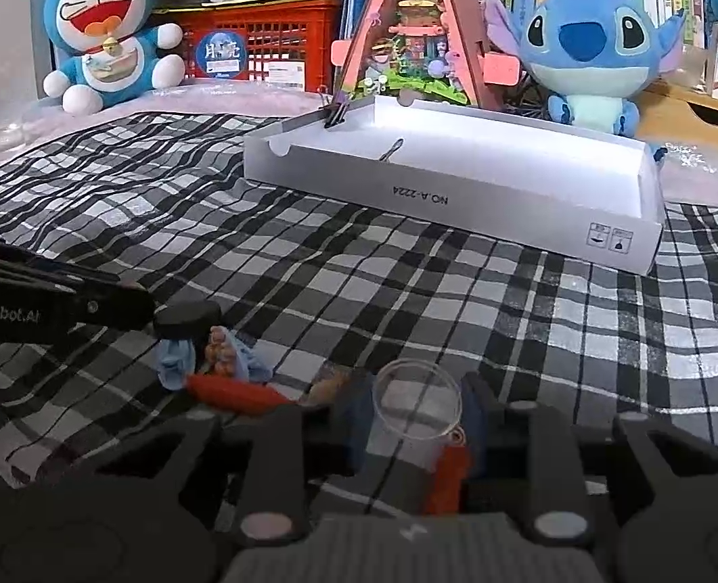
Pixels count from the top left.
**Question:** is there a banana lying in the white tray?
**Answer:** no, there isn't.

**Question:** Quick sanity check: the Doraemon plush at (101,32) more than 40 cm out from the camera?
**Answer:** Yes

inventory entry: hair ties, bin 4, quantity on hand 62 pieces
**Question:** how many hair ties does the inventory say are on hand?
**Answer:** 62 pieces

**Question:** What's the camera's distance to the surface at (39,175) (cm)?
**Answer:** 40.8

**Question:** Is the Stitch plush at (588,46) in excess of 70 cm from the lens?
**Answer:** No

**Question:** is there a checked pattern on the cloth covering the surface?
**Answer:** yes, the cloth has a checked pattern.

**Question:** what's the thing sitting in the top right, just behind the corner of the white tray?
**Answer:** it's a blue stitch plush toy.

**Question:** How far into the scene is the pink triangular diorama at (419,26), counting from the camera (cm)?
**Answer:** 49.2

